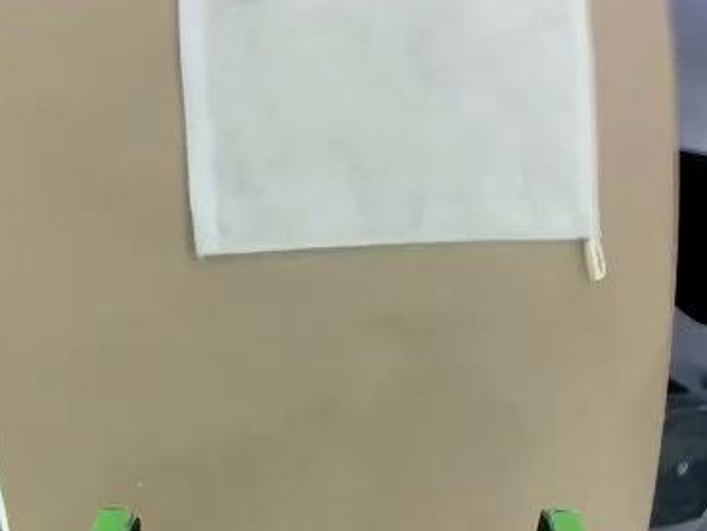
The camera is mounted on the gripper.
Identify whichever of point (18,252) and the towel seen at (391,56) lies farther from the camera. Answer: the towel seen at (391,56)
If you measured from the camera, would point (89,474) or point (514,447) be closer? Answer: point (89,474)
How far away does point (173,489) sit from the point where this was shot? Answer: 18.9 inches
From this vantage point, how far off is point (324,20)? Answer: 19.2 inches
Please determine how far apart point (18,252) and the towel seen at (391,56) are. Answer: 11.9 inches
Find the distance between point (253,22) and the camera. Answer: 18.5 inches
